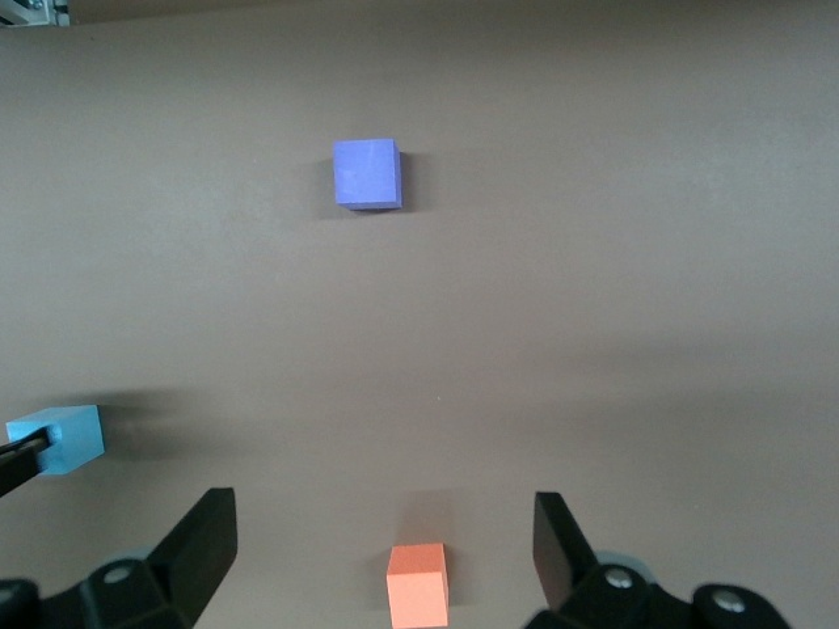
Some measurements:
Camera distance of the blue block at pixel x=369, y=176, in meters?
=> 0.494 meters
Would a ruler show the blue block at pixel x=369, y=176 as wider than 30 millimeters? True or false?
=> true
